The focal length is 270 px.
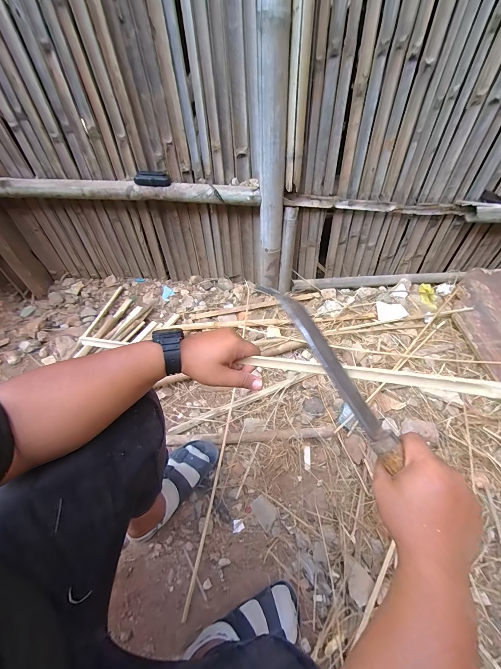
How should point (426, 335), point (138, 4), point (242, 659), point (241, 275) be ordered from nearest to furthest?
1. point (242, 659)
2. point (138, 4)
3. point (426, 335)
4. point (241, 275)

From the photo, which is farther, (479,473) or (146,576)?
(479,473)

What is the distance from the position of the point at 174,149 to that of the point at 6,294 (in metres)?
0.942

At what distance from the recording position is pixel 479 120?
2.589ft

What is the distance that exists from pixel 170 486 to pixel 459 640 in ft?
1.958

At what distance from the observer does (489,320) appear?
99.7 cm

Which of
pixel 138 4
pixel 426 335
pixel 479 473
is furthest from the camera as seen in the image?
pixel 426 335

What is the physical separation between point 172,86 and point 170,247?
0.486m

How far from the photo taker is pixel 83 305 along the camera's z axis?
1107mm

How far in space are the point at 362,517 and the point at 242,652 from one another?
49.9cm

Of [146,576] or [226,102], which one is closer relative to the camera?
[146,576]

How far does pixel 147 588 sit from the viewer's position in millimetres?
593

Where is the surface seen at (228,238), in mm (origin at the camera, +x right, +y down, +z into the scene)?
(-86, -372, 1055)

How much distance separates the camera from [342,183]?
35.40 inches

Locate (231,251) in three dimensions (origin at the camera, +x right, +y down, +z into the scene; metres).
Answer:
(-0.078, -0.335, 1.099)

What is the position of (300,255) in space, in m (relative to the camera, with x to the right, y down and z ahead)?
(0.197, -0.312, 1.079)

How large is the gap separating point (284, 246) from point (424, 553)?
3.040 ft

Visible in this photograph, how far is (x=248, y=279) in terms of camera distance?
1.168m

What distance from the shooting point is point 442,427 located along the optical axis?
0.807 m

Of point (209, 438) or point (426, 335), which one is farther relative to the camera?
point (426, 335)

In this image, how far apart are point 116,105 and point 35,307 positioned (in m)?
0.794

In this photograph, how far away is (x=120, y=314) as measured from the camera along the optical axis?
3.539ft

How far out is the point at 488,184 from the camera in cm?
92.8
